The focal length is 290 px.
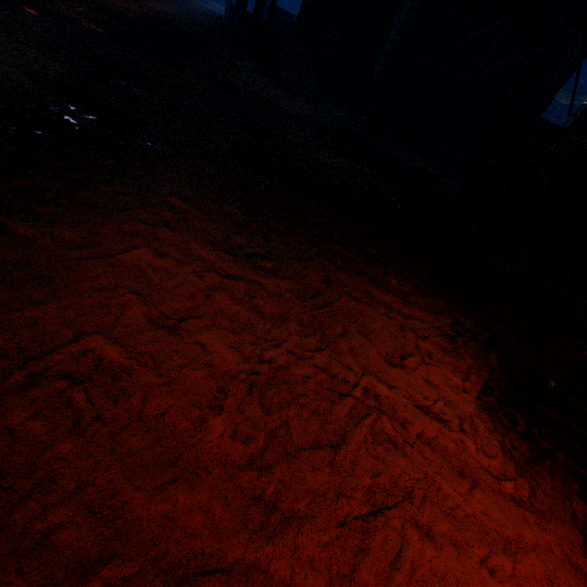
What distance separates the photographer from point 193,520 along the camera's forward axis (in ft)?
3.26

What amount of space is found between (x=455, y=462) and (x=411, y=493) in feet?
1.24

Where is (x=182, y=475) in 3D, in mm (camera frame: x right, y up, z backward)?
(-409, -669, -1078)

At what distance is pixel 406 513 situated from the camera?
1262mm

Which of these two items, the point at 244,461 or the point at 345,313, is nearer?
the point at 244,461

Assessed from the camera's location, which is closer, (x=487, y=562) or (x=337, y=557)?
(x=337, y=557)

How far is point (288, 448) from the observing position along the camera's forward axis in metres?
1.29

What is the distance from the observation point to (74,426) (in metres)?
1.07

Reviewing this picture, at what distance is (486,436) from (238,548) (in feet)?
4.98

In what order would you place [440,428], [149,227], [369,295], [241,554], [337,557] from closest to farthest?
1. [241,554]
2. [337,557]
3. [440,428]
4. [149,227]
5. [369,295]

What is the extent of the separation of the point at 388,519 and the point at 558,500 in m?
1.12

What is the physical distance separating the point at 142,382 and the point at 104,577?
603 millimetres

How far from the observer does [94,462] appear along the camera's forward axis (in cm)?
101

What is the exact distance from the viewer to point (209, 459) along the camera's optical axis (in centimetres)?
115

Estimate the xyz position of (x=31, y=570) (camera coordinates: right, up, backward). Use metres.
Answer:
(-0.71, -0.75, -0.80)

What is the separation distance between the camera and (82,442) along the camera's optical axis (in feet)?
3.40

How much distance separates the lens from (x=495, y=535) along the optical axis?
1338mm

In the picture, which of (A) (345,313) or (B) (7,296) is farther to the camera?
(A) (345,313)

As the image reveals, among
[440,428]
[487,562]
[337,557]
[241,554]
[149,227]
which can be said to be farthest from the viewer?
[149,227]

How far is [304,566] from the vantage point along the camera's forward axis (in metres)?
1.01

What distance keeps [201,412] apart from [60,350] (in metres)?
0.63

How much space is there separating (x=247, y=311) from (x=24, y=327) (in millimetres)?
1008

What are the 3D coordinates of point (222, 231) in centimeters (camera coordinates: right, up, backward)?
(-54, 47, -225)
